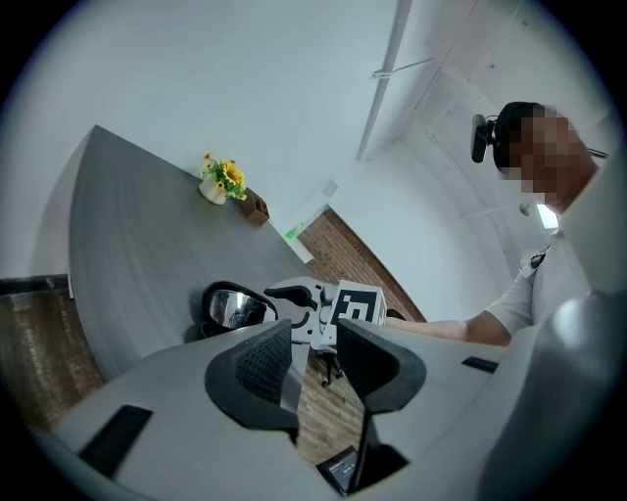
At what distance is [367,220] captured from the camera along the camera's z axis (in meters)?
2.027

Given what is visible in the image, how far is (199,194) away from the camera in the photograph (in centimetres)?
47.2

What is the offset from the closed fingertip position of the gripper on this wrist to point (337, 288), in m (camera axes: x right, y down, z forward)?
(0.030, 0.003, 0.102)

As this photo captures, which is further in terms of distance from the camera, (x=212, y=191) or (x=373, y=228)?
(x=373, y=228)

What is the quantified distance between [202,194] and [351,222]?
185.9 cm

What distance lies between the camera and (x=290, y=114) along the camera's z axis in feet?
1.982

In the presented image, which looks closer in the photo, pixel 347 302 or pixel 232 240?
pixel 347 302

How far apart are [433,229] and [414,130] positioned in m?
1.533

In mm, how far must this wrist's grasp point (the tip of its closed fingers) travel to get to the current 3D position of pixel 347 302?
86

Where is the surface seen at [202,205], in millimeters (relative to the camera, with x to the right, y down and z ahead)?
(-385, -155, 442)

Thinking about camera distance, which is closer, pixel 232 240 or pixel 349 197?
pixel 232 240

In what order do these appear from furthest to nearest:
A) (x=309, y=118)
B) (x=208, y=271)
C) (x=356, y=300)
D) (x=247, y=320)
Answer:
(x=309, y=118)
(x=208, y=271)
(x=247, y=320)
(x=356, y=300)

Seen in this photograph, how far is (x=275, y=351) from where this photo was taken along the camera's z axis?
7.8 cm

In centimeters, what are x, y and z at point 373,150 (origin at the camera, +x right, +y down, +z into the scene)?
(88.6, -143.0, 180.0)

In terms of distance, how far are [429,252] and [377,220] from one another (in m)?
0.978

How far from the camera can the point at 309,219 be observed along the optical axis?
2095 mm

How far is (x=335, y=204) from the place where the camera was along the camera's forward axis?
207.4 cm

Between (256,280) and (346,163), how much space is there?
1918 mm

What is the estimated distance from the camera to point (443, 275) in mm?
1895

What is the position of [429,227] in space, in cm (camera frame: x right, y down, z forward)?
(180.8, -34.3, 191.8)

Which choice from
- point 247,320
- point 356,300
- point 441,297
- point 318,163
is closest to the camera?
point 356,300

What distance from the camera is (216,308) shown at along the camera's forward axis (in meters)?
0.198

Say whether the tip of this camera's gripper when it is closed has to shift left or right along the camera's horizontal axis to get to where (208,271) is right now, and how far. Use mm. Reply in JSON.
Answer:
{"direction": "left", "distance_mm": 231}

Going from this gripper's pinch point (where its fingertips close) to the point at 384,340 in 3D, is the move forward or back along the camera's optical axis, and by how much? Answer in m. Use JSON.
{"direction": "back", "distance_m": 0.050}

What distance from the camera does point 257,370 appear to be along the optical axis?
0.205 ft

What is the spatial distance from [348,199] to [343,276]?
1161 millimetres

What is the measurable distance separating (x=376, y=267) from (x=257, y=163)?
207.8 centimetres
